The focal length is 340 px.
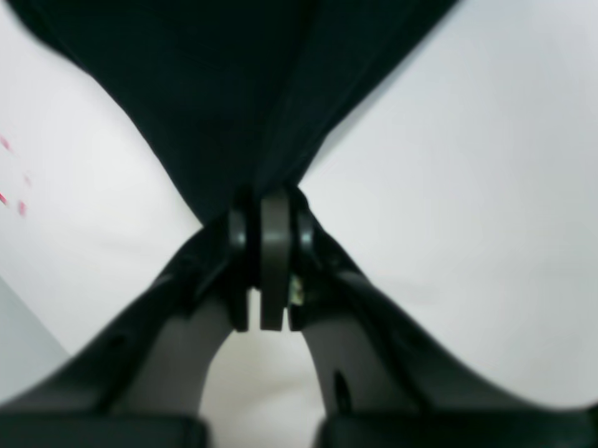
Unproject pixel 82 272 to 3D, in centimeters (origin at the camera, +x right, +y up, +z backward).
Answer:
(-22.4, -5.0, -32.8)

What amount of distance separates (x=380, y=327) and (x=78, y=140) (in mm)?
276

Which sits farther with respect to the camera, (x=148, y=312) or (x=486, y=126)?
(x=486, y=126)

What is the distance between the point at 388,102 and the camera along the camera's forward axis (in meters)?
0.149

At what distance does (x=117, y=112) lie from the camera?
0.693 ft

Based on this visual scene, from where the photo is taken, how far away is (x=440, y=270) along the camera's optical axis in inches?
6.74

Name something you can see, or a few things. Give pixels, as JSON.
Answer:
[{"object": "T-shirt", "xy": [210, 94]}]

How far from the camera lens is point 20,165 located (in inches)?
12.15

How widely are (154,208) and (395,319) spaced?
0.210m

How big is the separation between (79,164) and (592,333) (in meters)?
0.335

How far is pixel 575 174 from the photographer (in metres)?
0.135

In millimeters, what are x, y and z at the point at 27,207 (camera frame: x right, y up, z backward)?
(-293, 18, -336)

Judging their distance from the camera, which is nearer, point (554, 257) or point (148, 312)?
point (148, 312)

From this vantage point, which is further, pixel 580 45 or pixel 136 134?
pixel 136 134

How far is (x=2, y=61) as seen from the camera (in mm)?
257

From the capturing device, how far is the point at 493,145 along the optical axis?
5.55 inches

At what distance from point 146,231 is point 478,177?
22.0cm

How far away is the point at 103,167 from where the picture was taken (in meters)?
0.245
